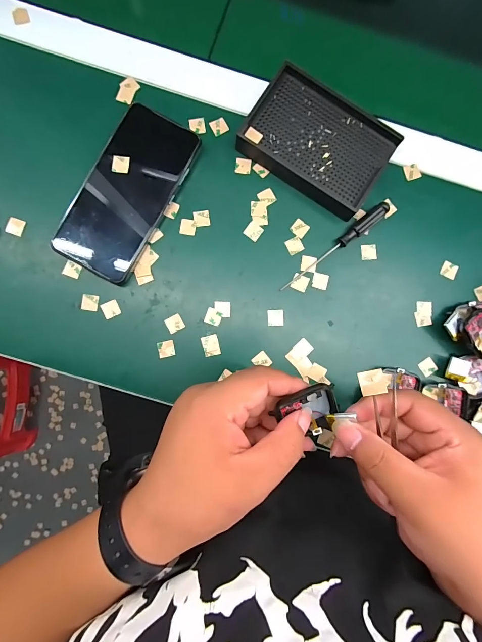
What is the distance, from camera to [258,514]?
0.867ft

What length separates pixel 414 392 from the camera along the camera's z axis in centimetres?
21.0

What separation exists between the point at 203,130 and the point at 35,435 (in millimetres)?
1048

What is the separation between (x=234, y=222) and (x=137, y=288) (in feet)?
0.379

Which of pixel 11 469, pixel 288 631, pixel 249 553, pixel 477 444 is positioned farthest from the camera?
pixel 11 469

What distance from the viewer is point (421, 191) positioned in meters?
0.327

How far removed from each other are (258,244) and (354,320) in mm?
122

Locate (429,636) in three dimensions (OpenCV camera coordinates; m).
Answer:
(0.114, 0.192, 0.191)

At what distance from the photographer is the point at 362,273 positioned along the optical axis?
1.039 feet

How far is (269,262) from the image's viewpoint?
314 millimetres

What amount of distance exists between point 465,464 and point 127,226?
1.050ft

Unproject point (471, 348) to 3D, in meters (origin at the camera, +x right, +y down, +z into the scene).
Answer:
(0.218, 0.026, 0.297)

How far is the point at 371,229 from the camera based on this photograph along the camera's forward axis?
1.047 ft

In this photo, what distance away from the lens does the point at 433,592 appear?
8.57 inches

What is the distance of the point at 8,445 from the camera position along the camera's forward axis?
0.873 meters

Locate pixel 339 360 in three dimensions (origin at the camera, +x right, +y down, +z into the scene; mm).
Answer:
(98, 39, 312)

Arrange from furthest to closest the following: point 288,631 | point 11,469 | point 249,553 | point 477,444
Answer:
1. point 11,469
2. point 249,553
3. point 477,444
4. point 288,631

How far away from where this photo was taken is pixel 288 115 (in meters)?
0.308

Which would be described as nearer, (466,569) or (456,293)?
(466,569)

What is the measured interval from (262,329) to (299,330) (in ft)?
0.123

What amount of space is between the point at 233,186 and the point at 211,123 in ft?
0.223

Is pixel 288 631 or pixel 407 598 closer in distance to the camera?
pixel 288 631
